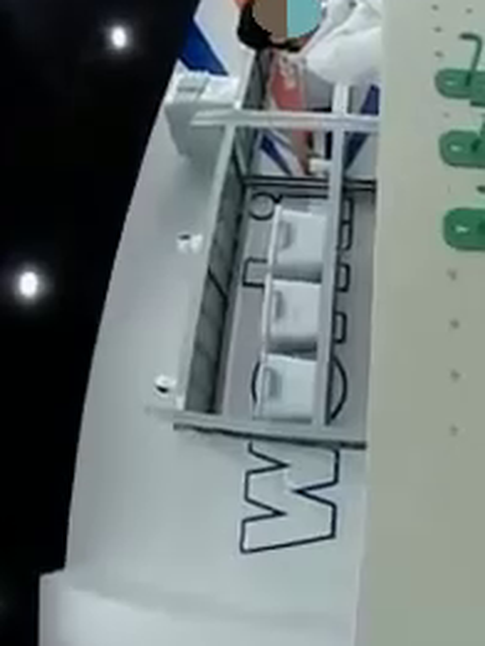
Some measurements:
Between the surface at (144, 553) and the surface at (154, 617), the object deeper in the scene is the surface at (144, 553).
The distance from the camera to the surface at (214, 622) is 2.2 metres.
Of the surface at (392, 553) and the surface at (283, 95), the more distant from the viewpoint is the surface at (283, 95).
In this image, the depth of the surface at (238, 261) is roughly 2.9 metres.
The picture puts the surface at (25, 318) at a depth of 2.8 metres.
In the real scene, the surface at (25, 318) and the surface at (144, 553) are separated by 1.4 metres, point to point.
